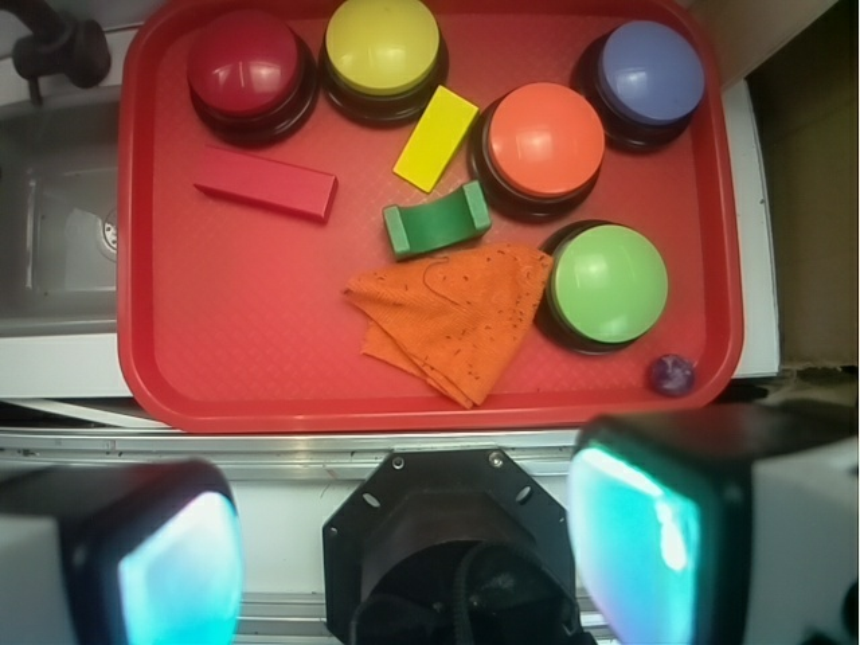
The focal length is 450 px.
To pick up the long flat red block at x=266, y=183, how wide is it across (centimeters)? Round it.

Approx. 3cm.

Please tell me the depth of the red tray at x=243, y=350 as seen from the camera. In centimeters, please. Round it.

Approx. 29cm.

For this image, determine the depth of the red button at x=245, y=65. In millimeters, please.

Approx. 258mm.

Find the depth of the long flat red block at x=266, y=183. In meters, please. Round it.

Approx. 0.28m.

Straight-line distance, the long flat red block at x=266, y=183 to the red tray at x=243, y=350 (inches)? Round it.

Approx. 4in.

